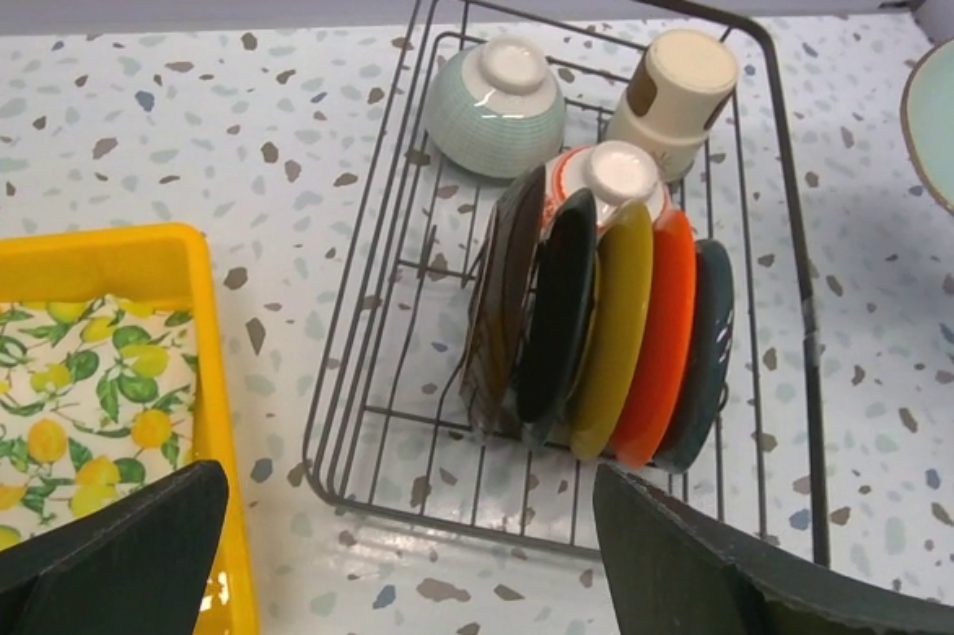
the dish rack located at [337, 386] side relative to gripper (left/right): Left.
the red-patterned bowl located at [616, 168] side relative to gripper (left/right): Right.
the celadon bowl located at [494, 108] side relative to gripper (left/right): Right.
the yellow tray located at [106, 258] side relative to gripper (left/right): Left.
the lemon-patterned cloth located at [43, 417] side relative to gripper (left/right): Left.
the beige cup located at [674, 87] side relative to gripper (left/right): Right.
